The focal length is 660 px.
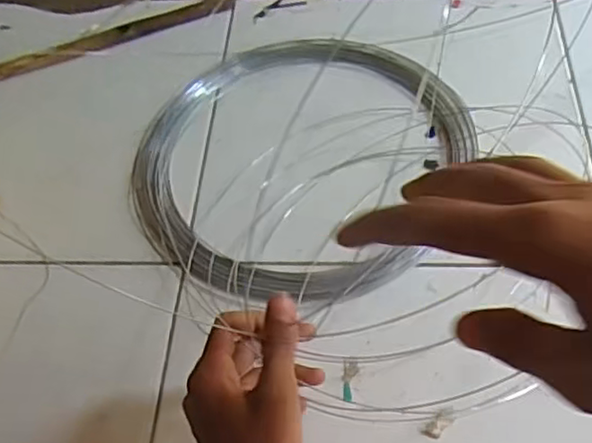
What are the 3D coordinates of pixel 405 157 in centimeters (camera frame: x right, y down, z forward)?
(10.9, -6.4, 64.6)

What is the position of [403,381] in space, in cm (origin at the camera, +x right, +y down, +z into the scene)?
(8.9, 13.3, 53.8)

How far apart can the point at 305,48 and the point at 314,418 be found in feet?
1.429

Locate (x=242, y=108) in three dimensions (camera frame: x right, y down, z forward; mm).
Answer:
(-59, -126, 729)

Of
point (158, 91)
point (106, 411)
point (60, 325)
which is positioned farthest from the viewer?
point (158, 91)

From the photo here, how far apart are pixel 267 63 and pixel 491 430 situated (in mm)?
465

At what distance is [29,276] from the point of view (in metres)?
0.623

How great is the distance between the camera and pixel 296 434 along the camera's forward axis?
390 millimetres

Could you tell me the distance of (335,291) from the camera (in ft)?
1.887

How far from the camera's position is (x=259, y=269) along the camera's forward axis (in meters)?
0.597

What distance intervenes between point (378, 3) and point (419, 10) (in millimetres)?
52

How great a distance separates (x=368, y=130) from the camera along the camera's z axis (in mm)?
662

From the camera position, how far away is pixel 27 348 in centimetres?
60.0

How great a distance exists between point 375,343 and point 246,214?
172 mm

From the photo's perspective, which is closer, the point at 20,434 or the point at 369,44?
the point at 20,434

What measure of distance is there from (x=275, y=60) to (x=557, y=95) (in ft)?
1.044

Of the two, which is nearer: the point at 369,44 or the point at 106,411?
the point at 106,411

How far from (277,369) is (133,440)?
0.203 meters

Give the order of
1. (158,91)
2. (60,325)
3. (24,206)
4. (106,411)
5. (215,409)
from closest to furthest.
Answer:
(215,409), (106,411), (60,325), (24,206), (158,91)

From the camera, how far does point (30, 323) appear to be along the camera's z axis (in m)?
0.608

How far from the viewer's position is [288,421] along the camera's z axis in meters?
0.387

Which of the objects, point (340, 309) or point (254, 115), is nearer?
point (340, 309)

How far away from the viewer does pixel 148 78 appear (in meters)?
0.741
